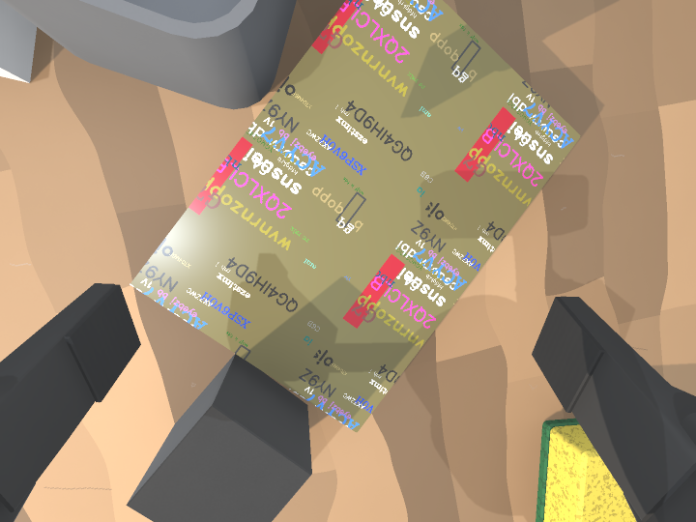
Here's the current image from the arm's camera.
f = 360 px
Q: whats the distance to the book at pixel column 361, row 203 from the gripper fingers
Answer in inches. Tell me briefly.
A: Close to 3.5 inches.
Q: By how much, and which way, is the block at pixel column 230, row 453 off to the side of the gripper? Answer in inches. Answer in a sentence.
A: That's 1.7 inches left.
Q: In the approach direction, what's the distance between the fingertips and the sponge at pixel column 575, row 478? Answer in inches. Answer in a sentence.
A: I'd say 1.2 inches.
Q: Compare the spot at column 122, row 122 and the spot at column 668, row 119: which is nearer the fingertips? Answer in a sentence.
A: The answer is the spot at column 122, row 122.
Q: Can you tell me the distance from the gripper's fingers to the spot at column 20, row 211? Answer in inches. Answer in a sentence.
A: That's about 6.7 inches.
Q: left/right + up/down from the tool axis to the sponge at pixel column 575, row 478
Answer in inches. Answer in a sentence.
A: It needs 4.9 inches right and 5.4 inches down.
